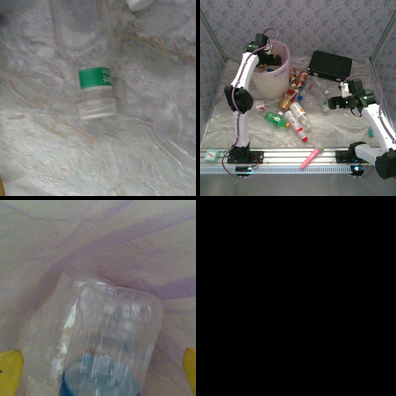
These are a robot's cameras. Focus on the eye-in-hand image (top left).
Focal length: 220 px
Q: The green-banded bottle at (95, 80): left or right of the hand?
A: Left, no doubt.
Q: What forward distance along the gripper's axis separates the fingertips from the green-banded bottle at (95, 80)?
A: Close to 0.133 m.
